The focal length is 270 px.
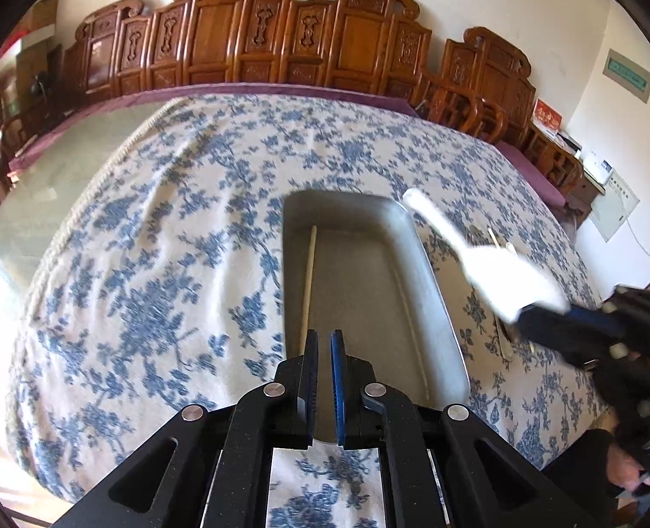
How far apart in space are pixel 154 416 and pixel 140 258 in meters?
0.156

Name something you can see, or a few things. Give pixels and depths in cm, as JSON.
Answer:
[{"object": "blue-flowered tablecloth", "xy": [153, 237], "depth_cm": 24.2}, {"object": "long grey metal tray", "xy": [417, 254], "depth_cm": 22.8}]

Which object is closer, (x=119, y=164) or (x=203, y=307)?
(x=203, y=307)

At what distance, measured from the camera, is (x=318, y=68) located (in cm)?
100.6

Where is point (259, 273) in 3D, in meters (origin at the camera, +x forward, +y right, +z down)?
(0.239, -0.061, 0.009)

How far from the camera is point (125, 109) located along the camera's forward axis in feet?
1.565

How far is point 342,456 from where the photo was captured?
0.154 metres

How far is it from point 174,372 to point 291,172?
0.936 ft

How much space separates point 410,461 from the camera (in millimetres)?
48

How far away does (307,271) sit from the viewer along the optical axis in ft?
0.809

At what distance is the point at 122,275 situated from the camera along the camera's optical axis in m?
0.208

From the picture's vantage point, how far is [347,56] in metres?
0.972

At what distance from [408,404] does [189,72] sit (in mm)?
1467

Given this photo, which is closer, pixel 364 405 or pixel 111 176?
pixel 364 405

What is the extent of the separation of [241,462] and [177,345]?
6.60 inches

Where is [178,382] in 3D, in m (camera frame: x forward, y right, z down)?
(0.164, -0.112, 0.089)

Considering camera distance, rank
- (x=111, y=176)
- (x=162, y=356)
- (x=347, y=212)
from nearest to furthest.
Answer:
(x=162, y=356) → (x=347, y=212) → (x=111, y=176)

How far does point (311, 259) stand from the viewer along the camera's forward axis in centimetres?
25.6
